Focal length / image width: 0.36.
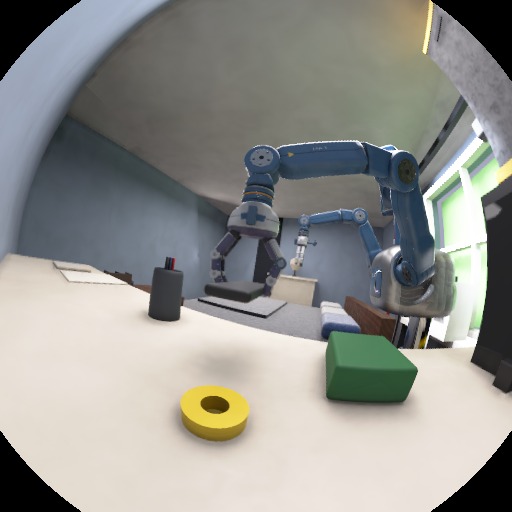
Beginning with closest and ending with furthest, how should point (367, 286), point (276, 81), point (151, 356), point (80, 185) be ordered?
point (151, 356) → point (276, 81) → point (80, 185) → point (367, 286)

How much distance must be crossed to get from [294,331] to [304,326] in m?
0.25

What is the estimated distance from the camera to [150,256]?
9.371 ft

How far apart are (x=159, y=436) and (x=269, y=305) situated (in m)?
2.46

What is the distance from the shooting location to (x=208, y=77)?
97.6cm

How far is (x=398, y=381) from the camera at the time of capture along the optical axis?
156 millimetres

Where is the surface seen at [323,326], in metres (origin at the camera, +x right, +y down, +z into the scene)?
(0.538, 0.562, 1.350)

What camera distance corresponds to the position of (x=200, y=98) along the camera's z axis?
122.1 cm

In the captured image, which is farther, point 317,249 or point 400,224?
point 317,249

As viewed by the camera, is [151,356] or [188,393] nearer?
[188,393]

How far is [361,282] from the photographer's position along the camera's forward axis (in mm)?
3822

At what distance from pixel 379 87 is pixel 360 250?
12.107 feet

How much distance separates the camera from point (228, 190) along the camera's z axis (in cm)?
342.7

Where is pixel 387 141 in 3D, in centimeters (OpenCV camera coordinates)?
(132.4, -115.3, 129.8)

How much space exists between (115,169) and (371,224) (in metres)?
5.11

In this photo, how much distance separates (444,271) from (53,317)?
1.14 metres

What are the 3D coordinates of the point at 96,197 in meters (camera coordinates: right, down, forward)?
(-2.123, -0.778, 1.756)

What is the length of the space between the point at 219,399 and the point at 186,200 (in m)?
3.87

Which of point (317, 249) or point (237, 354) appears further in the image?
point (317, 249)

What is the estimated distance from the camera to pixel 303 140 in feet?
5.58

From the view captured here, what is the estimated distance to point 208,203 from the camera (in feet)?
13.98

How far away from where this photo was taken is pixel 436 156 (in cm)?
111.9

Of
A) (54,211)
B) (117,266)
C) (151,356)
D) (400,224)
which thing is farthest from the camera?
(117,266)
